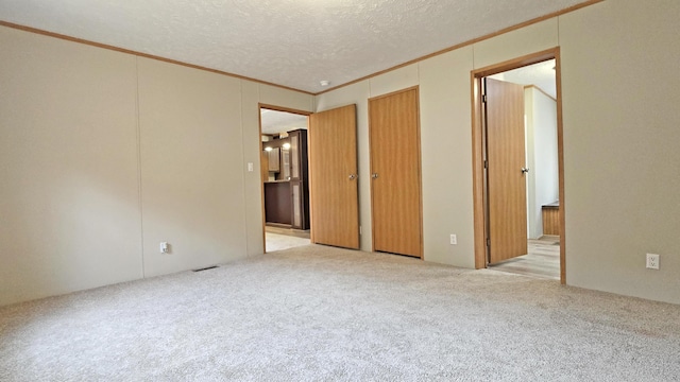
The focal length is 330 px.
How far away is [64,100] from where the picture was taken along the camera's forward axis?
10.1 feet

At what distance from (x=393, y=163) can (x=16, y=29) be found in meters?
3.87

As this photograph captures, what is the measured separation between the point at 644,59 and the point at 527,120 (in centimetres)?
307

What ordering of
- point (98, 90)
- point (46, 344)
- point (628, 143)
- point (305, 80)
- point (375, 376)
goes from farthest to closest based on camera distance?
point (305, 80) → point (98, 90) → point (628, 143) → point (46, 344) → point (375, 376)

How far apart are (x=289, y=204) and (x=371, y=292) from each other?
16.3 feet

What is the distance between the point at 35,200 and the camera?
9.55 feet

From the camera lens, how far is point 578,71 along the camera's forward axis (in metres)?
2.81

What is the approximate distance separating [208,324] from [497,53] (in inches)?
138

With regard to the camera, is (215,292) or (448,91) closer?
(215,292)

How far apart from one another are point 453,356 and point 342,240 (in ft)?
10.6

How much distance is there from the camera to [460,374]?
157 centimetres

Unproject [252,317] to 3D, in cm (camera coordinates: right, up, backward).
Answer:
(-61, -89, -233)

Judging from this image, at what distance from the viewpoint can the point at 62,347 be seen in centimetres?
196

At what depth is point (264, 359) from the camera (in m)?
1.75

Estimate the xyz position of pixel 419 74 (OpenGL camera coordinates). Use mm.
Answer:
(941, 1383, -3957)

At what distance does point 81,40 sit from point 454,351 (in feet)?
13.3

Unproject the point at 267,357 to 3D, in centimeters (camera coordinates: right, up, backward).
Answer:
(-39, -89, -178)

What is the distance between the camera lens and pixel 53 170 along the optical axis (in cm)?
300

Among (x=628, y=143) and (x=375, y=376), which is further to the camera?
(x=628, y=143)

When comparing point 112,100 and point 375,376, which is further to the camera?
point 112,100

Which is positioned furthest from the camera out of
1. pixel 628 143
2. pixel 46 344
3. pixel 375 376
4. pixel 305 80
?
pixel 305 80

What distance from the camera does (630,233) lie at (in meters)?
2.58

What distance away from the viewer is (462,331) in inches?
79.4
